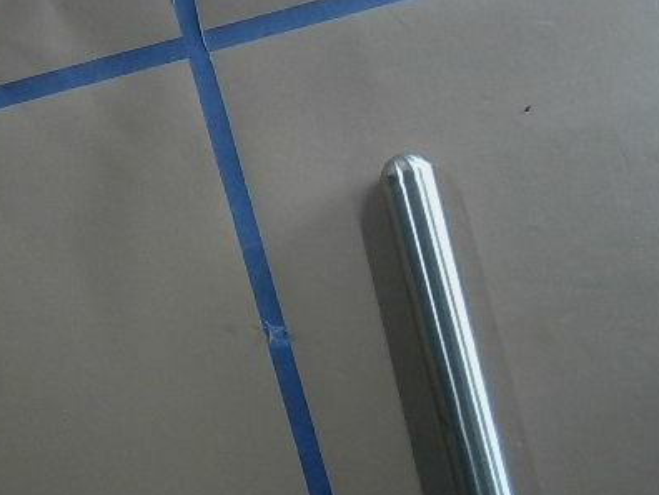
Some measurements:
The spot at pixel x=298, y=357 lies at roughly 345 mm from the camera.
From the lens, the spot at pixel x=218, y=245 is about 343 mm away.
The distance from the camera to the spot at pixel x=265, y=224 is 344 mm.
